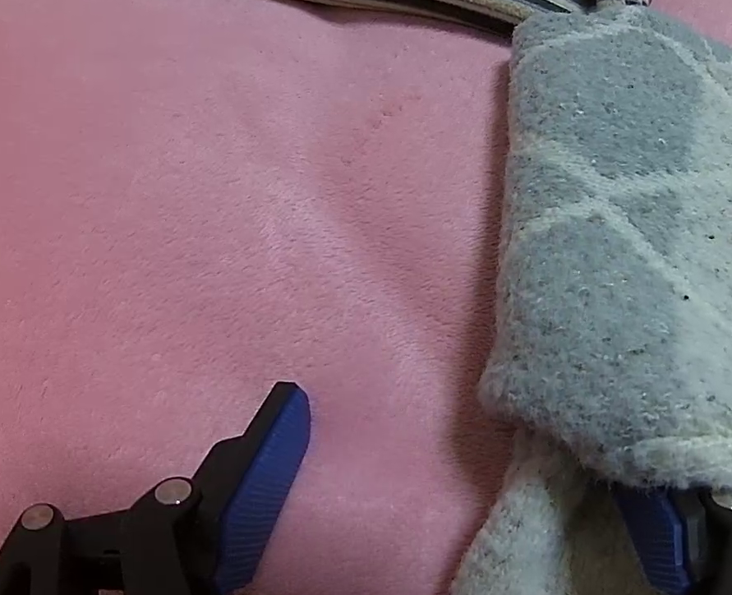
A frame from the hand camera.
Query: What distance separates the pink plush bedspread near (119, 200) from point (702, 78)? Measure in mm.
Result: approximately 194mm
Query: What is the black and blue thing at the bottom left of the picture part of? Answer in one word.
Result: Gripper
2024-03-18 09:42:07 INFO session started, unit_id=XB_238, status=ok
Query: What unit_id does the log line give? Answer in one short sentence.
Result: The unit_id in the log line is XB_238.
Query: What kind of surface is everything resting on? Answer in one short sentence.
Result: Everything is resting on a soft, pink, plush fabric.
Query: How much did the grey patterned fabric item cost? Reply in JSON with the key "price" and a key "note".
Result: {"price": null, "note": "The photo doesn't show what it cost, so I can't tell."}
